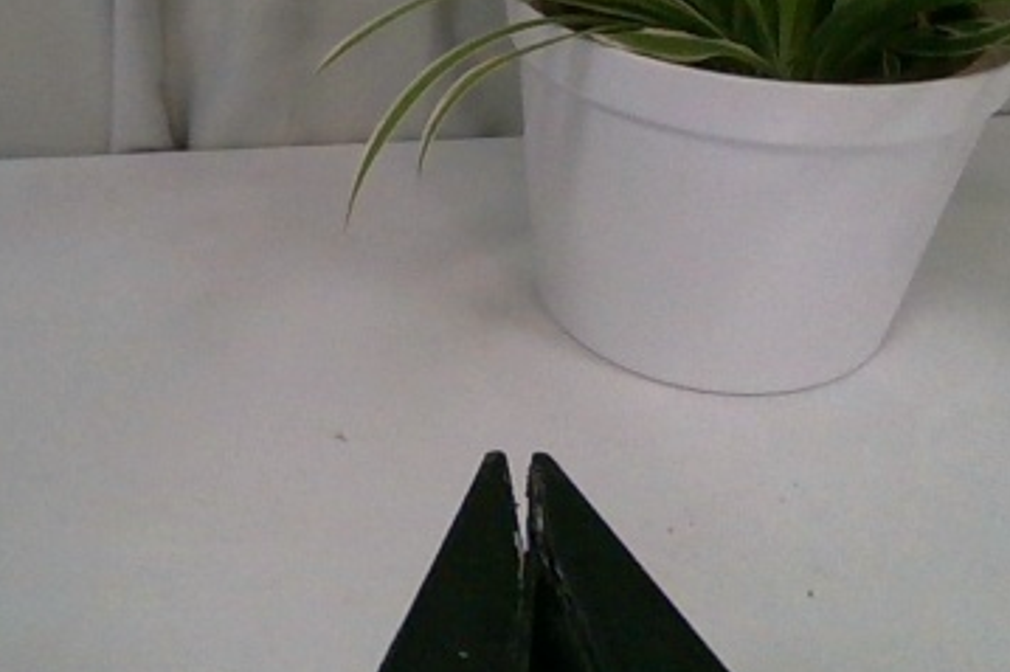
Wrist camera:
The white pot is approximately 138 mm in width.
